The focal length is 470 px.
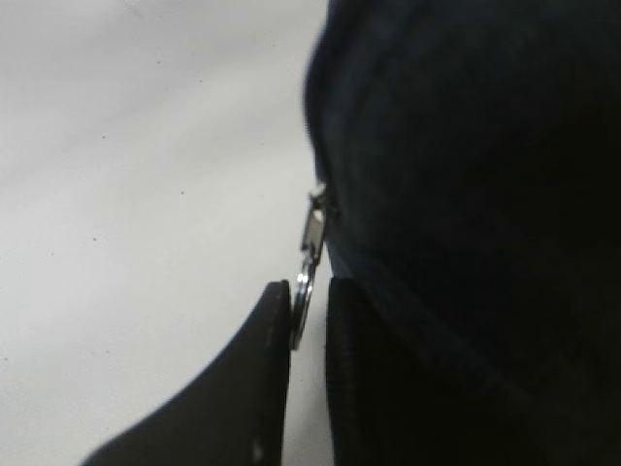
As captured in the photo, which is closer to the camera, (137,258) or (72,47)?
(137,258)

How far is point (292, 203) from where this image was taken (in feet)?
0.672

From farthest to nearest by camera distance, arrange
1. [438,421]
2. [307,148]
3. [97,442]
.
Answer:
[307,148]
[97,442]
[438,421]

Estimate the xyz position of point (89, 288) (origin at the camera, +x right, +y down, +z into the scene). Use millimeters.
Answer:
(-87, 29, 186)

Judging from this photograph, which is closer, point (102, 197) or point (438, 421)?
point (438, 421)

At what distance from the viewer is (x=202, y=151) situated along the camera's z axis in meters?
0.222

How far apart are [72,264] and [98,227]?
18 mm

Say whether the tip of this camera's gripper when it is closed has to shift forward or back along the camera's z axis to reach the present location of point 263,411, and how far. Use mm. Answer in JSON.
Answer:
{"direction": "back", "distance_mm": 53}

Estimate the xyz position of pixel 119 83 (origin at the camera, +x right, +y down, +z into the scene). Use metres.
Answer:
(-0.100, -0.068, 0.248)

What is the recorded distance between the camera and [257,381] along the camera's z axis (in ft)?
0.248

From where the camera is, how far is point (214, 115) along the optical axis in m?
0.235

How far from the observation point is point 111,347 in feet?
0.576

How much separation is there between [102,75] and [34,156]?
0.190 feet

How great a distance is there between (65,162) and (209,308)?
0.335 feet

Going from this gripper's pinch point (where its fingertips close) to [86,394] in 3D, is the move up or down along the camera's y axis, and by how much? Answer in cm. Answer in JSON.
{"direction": "down", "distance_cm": 3.7}

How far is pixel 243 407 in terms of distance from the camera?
6.8 centimetres

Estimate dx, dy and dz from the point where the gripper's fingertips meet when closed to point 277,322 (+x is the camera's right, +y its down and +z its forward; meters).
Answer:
(-0.006, -0.004, -0.026)

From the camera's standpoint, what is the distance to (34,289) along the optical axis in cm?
18.6

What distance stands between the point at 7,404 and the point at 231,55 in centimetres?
18.8

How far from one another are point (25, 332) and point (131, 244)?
4.9 cm

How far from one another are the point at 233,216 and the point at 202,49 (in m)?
0.112

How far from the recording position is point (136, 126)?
9.11 inches

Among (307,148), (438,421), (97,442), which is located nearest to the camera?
(438,421)

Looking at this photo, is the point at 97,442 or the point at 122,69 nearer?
the point at 97,442

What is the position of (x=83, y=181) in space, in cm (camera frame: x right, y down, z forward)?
(-10.2, -1.5, 21.4)

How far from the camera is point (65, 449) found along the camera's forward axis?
6.15 inches

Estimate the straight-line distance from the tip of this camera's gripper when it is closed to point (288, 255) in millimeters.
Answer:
71
